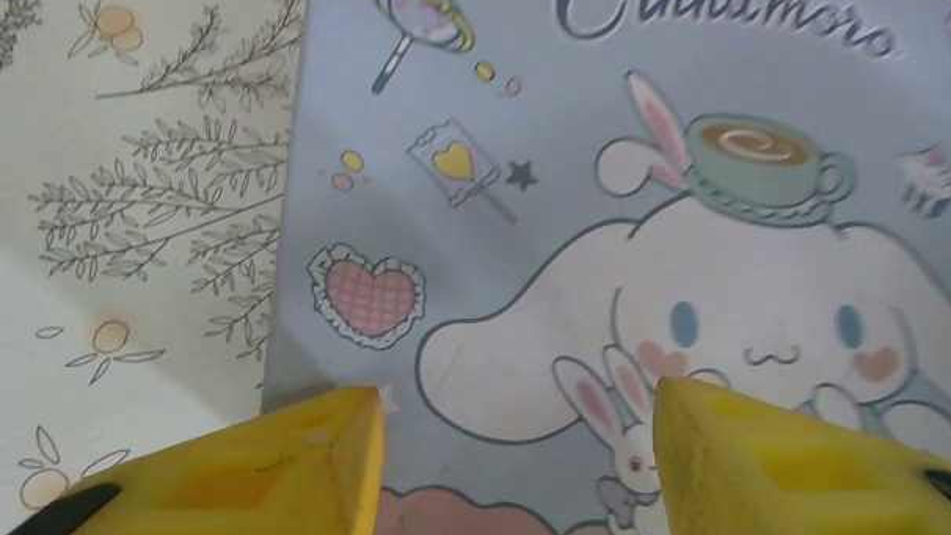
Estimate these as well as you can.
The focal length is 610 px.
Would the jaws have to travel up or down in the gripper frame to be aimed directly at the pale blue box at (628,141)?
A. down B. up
B. up
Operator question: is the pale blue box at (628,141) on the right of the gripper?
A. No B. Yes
B. Yes
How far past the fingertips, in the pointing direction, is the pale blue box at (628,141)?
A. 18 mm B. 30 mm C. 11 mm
B. 30 mm
